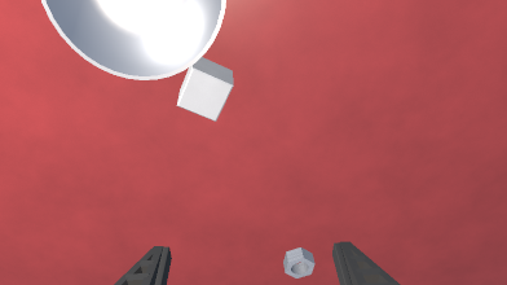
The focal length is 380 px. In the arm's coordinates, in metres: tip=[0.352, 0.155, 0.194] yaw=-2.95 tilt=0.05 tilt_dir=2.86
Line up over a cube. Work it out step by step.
Cube: pixel (206, 88)
Where the gripper would land: (235, 64)
Gap right in the image ≈ -0.024 m
Gap up in the image ≈ -0.006 m
Image right, in the arm's axes = (cos(yaw), sin(yaw)) = (cos(-2.95), sin(-2.95)) = (-0.982, -0.190)
Image up, in the arm's axes = (-sin(yaw), cos(yaw)) = (0.190, -0.982)
Move = gap right × image right + gap up × image up = -0.024 × (-0.982, -0.190) + (-0.006) × (0.190, -0.982) = (0.022, 0.010) m
Goal = tip + move = (0.352, 0.155) + (0.022, 0.010) = (0.374, 0.165) m
Length of the move = √(0.022² + 0.010²) = 0.024 m
Lined up before moving (within 0.02 m)? 0.024 ≥ 0.02, so no
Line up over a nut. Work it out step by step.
Nut: pixel (299, 268)
Where the gripper would land: (235, 64)
Gap right in the image ≈ 0.065 m
Gap up in the image ≈ -0.252 m
Image right, in the arm's axes = (cos(yaw), sin(yaw)) = (cos(-2.95), sin(-2.95)) = (-0.982, -0.190)
Image up, in the arm's axes = (-sin(yaw), cos(yaw)) = (0.190, -0.982)
Move = gap right × image right + gap up × image up = 0.065 × (-0.982, -0.190) + (-0.252) × (0.190, -0.982) = (-0.112, 0.235) m
Goal = tip + move = (0.352, 0.155) + (-0.112, 0.235) = (0.240, 0.390) m
Length of the move = √((-0.112)² + 0.235²) = 0.260 m
Lined up before moving (within 0.02 m)? 0.260 ≥ 0.02, so no
